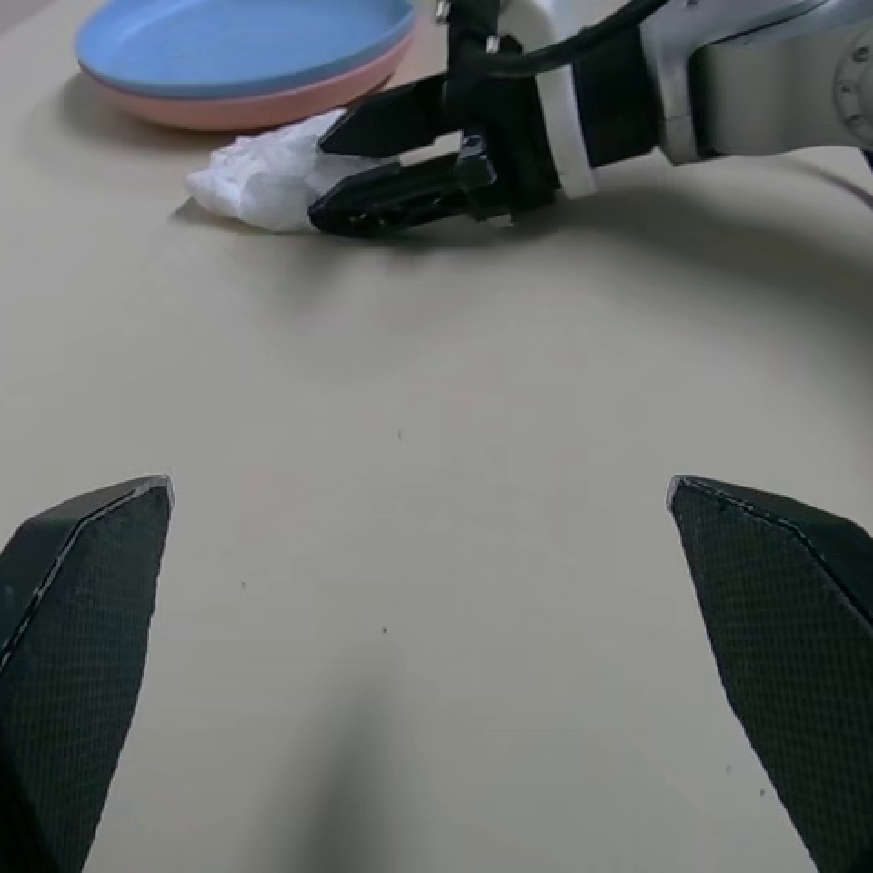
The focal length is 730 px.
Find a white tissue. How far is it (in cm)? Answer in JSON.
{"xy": [264, 180], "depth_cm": 31.0}
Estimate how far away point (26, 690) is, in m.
0.062
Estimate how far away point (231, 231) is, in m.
0.320
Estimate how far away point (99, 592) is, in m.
0.077
